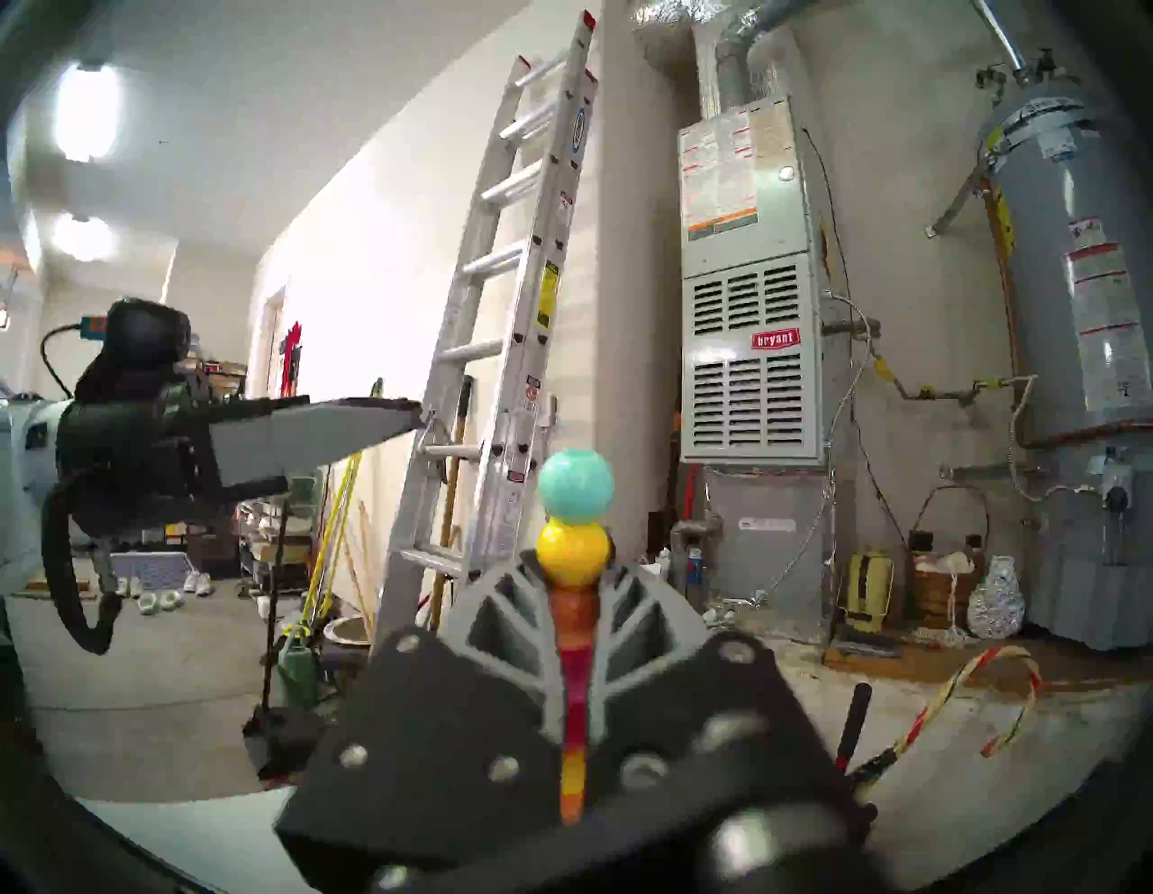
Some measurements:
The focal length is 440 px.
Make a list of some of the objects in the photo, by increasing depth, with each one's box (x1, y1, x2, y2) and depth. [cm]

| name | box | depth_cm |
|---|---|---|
| brown wicker basket | [910, 555, 985, 629] | 98.8 |
| yellow container | [844, 551, 894, 633] | 101.9 |
| aluminum ladder | [376, 11, 598, 641] | 155.8 |

